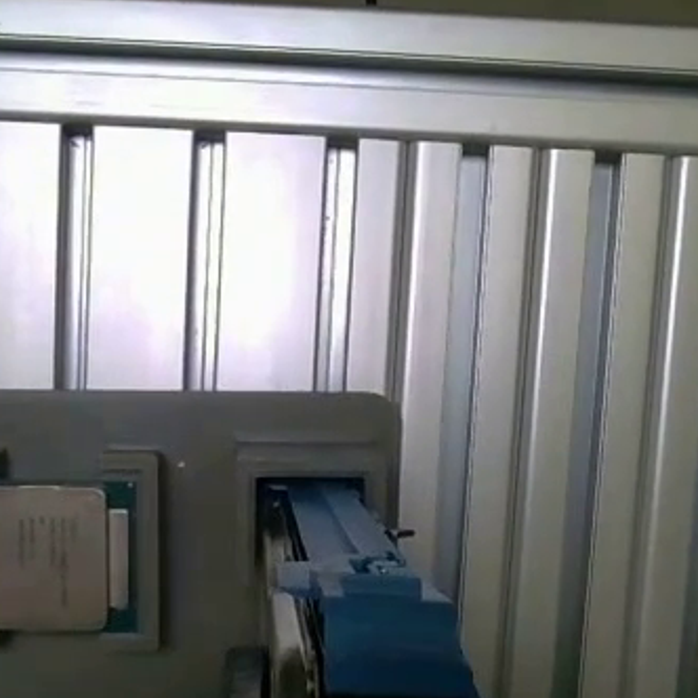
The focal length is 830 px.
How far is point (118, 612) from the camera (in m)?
0.237
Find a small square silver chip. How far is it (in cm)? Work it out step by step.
Location: (40, 560)
Opposite edges: (42, 486), (42, 631)
Span in the image = 631 - 486 = 145 px
Physical span ≈ 4.2 cm
Distance = focal length · physical span / span in the image = 830 · 4.2 / 145 = 24.0 cm
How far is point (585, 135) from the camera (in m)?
0.243
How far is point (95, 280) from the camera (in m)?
0.243
